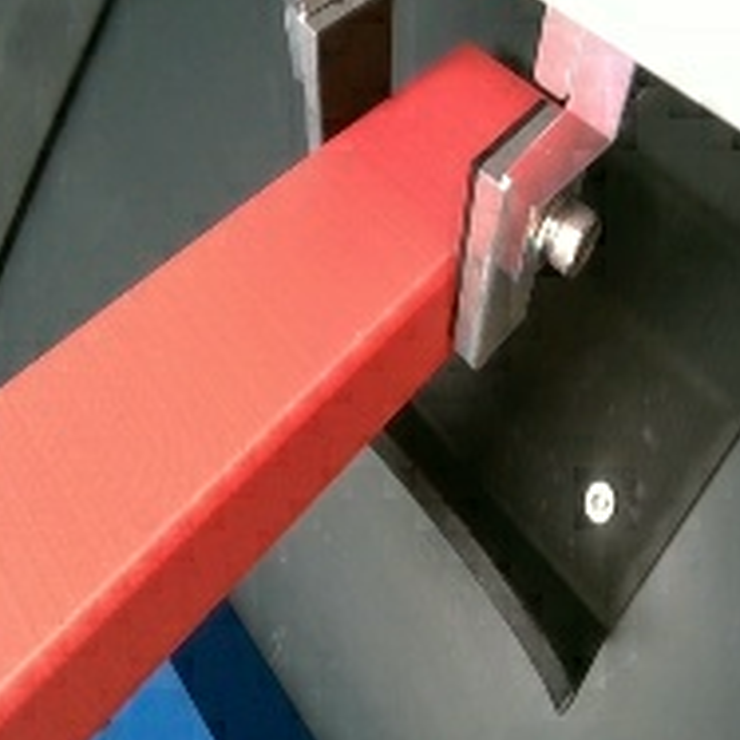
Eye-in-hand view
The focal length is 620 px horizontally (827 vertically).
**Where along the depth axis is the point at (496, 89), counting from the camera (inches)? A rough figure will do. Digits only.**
7

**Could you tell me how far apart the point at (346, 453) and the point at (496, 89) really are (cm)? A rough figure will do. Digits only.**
9

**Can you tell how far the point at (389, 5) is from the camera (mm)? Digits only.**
155

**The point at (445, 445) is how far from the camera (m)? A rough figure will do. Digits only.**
0.24

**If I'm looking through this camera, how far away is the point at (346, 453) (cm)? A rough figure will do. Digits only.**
14

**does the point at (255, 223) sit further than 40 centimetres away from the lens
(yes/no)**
No.

